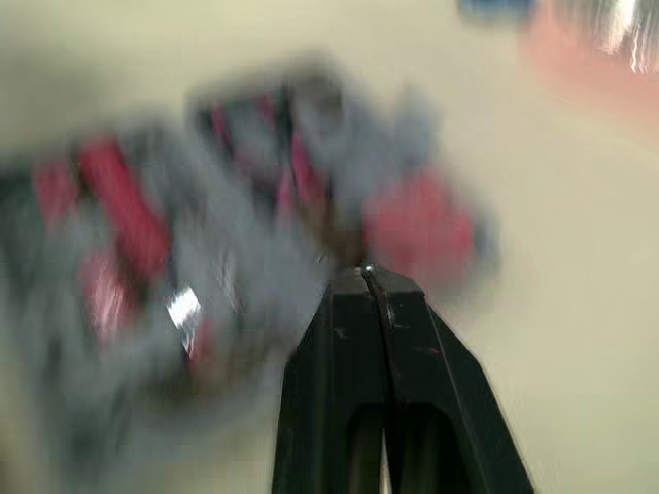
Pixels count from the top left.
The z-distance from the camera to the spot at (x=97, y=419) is 172 millimeters.
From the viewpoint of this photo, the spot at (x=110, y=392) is 177 millimeters away.
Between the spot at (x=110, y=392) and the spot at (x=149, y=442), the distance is 29 millimeters.
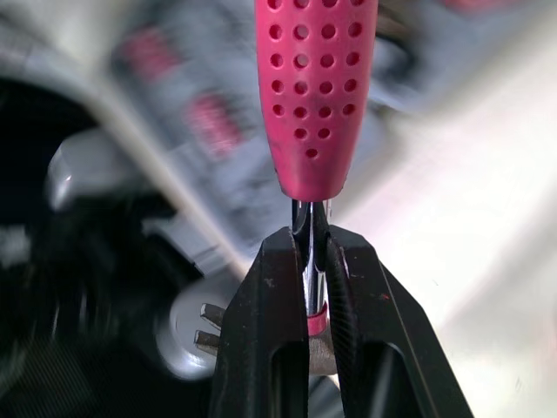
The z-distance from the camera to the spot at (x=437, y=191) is 178 millimeters.
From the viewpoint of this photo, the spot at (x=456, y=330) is 182 millimeters away.
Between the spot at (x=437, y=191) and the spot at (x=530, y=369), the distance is 99 millimeters.
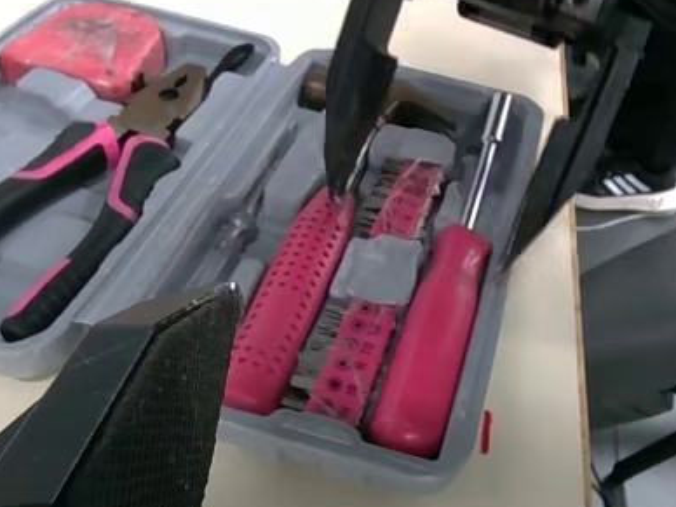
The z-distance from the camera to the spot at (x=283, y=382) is 215 millimeters.
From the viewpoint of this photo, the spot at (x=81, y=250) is 249 millimeters away.
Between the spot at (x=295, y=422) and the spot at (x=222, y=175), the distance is 113 millimeters.
